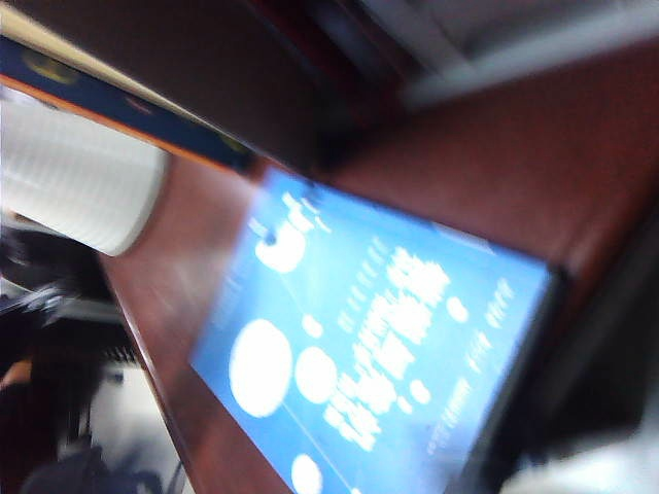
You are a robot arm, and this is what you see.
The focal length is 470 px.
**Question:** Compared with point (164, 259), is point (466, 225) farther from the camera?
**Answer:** no

